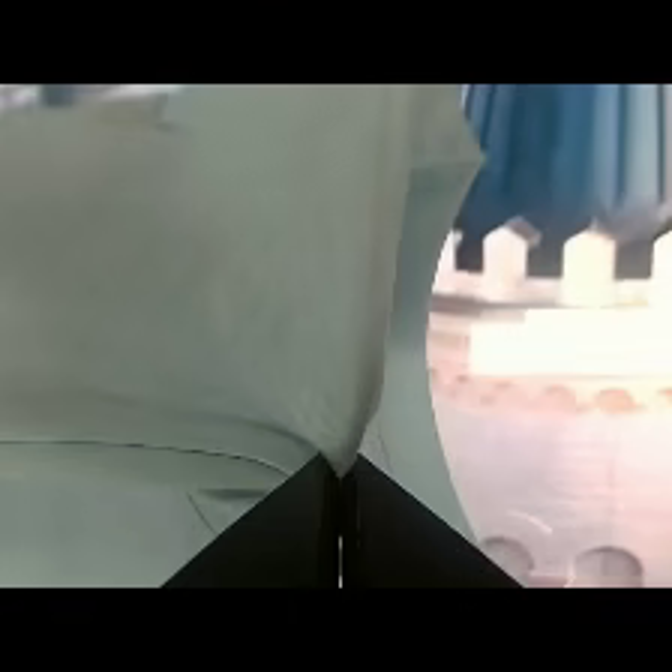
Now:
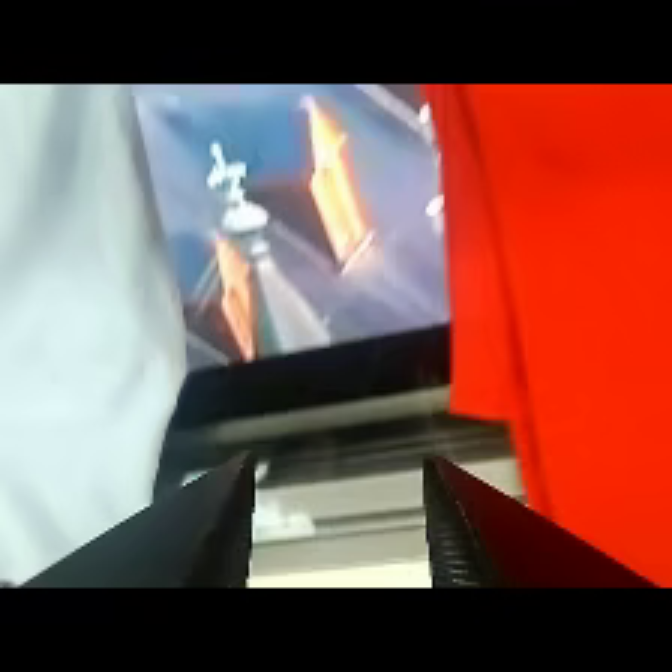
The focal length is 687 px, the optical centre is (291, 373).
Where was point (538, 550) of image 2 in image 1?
on the gripper
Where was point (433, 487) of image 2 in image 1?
on the gripper
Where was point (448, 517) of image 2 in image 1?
on the gripper
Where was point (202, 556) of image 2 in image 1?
on the gripper
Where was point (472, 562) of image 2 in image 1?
on the gripper
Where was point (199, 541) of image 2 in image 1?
on the gripper
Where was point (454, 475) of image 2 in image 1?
on the gripper
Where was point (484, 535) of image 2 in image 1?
on the gripper
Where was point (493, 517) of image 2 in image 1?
on the gripper
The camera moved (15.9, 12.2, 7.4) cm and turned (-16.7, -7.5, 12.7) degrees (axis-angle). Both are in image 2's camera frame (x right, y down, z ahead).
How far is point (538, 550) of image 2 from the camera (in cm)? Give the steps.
Same point in image 1: it moves with the camera, so can't triangulate
Estimated depth ≈ 11.1 cm
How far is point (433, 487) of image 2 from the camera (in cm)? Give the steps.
Same point in image 1: it moves with the camera, so can't triangulate
Estimated depth ≈ 15.3 cm
